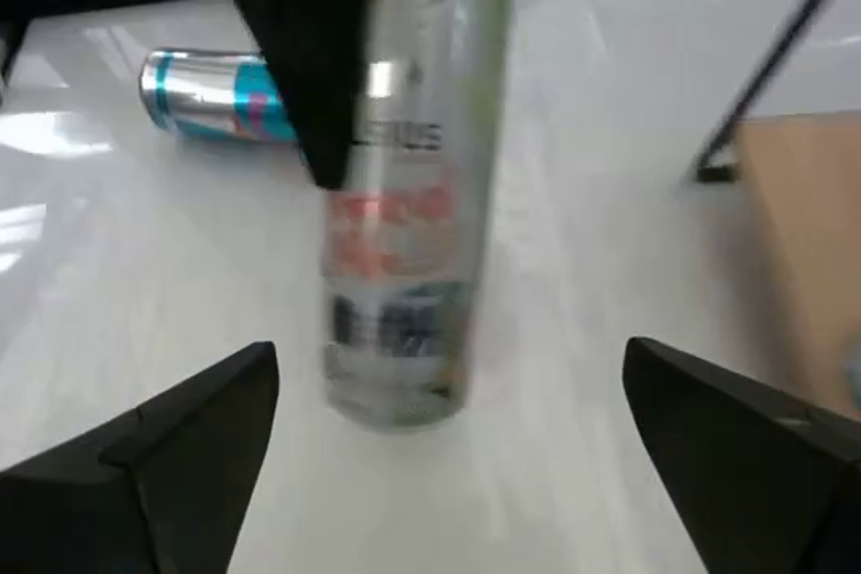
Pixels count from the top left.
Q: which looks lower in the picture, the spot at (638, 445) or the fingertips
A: In the picture, the spot at (638, 445) appears lower than the fingertips.
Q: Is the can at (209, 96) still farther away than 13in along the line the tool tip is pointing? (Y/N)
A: N
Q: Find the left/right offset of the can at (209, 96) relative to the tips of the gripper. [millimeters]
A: It comes to 124mm left.
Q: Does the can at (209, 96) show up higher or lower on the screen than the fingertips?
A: The can at (209, 96) is higher in the frame.
